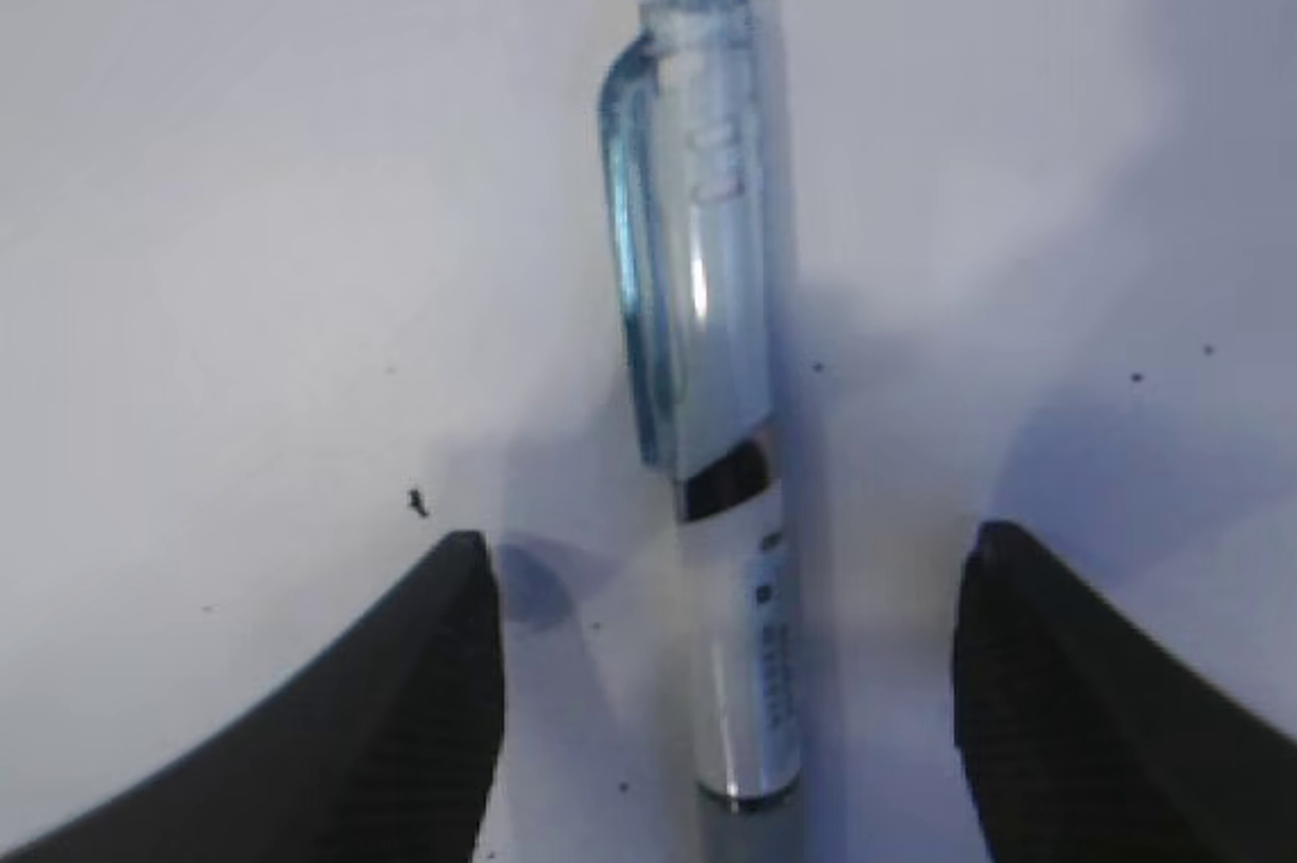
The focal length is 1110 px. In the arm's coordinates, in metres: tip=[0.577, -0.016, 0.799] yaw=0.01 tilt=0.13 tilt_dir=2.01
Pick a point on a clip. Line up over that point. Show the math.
Clip: at (639, 323)
Spot straight below the gripper: (721, 559)
Offset right in the picture ≈ -0.009 m
Offset up in the picture ≈ 0.026 m
Picture right, in the arm's axes = (cos(yaw), sin(yaw)) = (cos(0.01), sin(0.01)) = (1.000, 0.010)
Picture up, in the arm's axes = (-sin(yaw), cos(yaw)) = (-0.010, 1.000)
Move = offset right × picture right + offset up × picture up = -0.009 × (1.000, 0.010) + 0.026 × (-0.010, 1.000) = (-0.009, 0.026) m
Target = tip + move = (0.577, -0.016) + (-0.009, 0.026) = (0.568, 0.010) m
Length of the move = √((-0.009)² + 0.026²) = 0.028 m
Lined up to begin with (within 0.02 m)? 0.028 ≥ 0.02, so no
